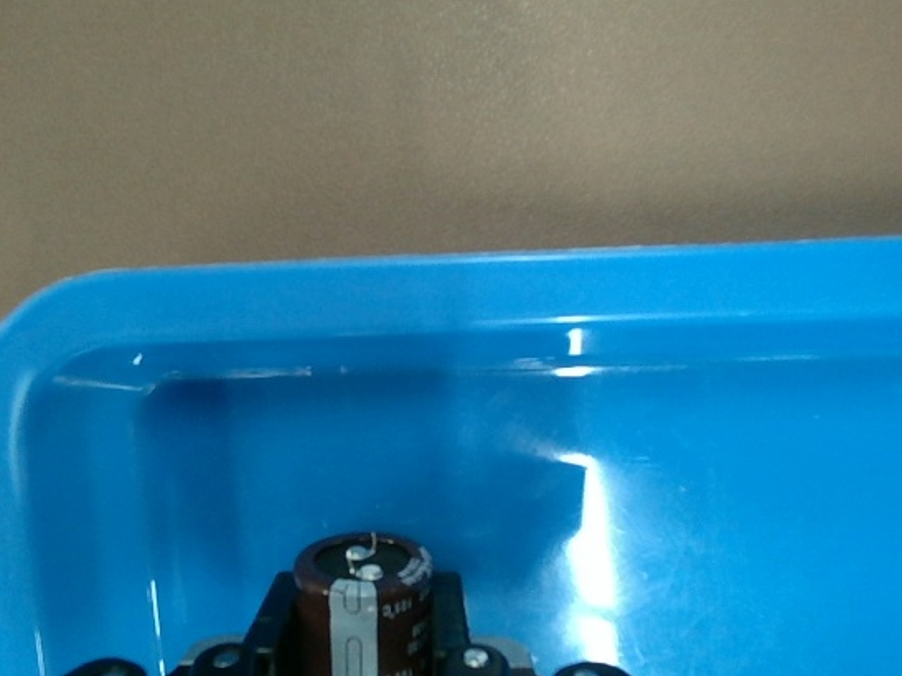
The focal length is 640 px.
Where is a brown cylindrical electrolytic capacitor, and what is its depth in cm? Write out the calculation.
Position in the image: (361, 582)
Opposite edges: (302, 657), (429, 657)
Apparent span = 429 − 302 = 127 px
True span ≈ 2.6 cm
Distance = focal length × true span ÷ apparent span = 640 × 2.6 ÷ 127 = 13.1 cm
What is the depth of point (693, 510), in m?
0.150
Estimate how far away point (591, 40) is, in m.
0.139
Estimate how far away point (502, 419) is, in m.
0.149
